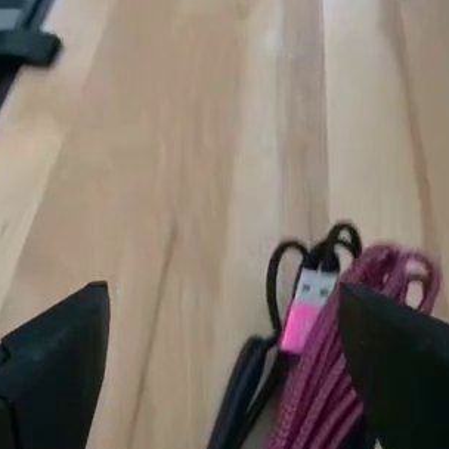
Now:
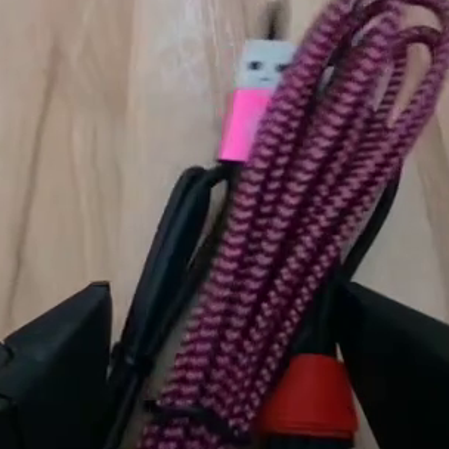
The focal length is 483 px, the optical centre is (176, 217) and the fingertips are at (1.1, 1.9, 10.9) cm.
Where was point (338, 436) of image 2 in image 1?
out of view
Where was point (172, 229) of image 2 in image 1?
[240, 381]
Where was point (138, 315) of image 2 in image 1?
[215, 442]
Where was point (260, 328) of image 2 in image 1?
out of view
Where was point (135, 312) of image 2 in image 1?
[213, 439]
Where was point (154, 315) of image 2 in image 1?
[225, 446]
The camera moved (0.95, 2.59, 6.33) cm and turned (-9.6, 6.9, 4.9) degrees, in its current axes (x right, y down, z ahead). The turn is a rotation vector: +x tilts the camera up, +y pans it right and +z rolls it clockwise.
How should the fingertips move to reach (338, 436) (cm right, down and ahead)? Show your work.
Match in image 1: out of view, so can't triangulate
Depth: about 9.3 cm
Right of the camera = (x - centre x) * depth / focal length = (338 - 176) * 9.3 / 483 = 3.1 cm
Down from the camera = (y - centre y) * depth / focal length = (436 - 217) * 9.3 / 483 = 4.2 cm
Offset = (right, down, depth) - fingertips = (3.1, 4.2, 9.3) - (1.1, 1.9, 10.9) = (2.0, 2.3, -1.6) cm
Between the fingers? maybe
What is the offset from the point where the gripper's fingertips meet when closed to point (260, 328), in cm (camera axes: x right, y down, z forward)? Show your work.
Match in image 1: out of view, so can't triangulate
Depth: about 9.0 cm
Right of the camera = (x - centre x) * depth / focal length = (260 - 176) * 9.0 / 483 = 1.6 cm
Down from the camera = (y - centre y) * depth / focal length = (328 - 217) * 9.0 / 483 = 2.1 cm
Offset = (right, down, depth) - fingertips = (1.6, 2.1, 9.0) - (1.1, 1.9, 10.9) = (0.5, 0.2, -1.9) cm
Between the fingers? yes
